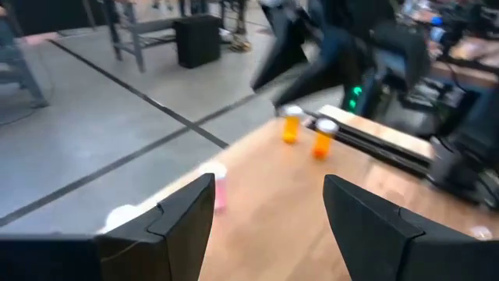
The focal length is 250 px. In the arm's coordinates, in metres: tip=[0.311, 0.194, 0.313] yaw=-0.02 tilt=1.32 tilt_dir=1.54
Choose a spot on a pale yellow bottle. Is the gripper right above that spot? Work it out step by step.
Pale yellow bottle: pixel (293, 128)
Going straight down, the gripper lands: below the picture
Gap right in the picture ≈ 0.069 m
Gap up in the picture ≈ 0.291 m
Picture right, in the arm's axes = (cos(yaw), sin(yaw)) = (cos(-0.02), sin(-0.02)) = (1.000, -0.020)
Picture up, in the arm's axes = (-sin(yaw), cos(yaw)) = (0.020, 1.000)
Move = gap right × picture right + gap up × picture up = 0.069 × (1.000, -0.020) + 0.291 × (0.020, 1.000) = (0.075, 0.290) m
Target = tip + move = (0.311, 0.194) + (0.075, 0.290) = (0.386, 0.484) m
Distance to move = √(0.075² + 0.290²) = 0.300 m
Lined up (within 0.02 m)? 0.300 ≥ 0.02, so no
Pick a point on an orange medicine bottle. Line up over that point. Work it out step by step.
Orange medicine bottle: pixel (326, 126)
Going straight down, the gripper lands: below the picture
Gap right in the picture ≈ 0.110 m
Gap up in the picture ≈ 0.254 m
Picture right, in the arm's axes = (cos(yaw), sin(yaw)) = (cos(-0.02), sin(-0.02)) = (1.000, -0.020)
Picture up, in the arm's axes = (-sin(yaw), cos(yaw)) = (0.020, 1.000)
Move = gap right × picture right + gap up × picture up = 0.110 × (1.000, -0.020) + 0.254 × (0.020, 1.000) = (0.115, 0.252) m
Target = tip + move = (0.311, 0.194) + (0.115, 0.252) = (0.426, 0.446) m
Distance to move = √(0.115² + 0.252²) = 0.277 m
Lined up already (within 0.02 m)? 0.277 ≥ 0.02, so no
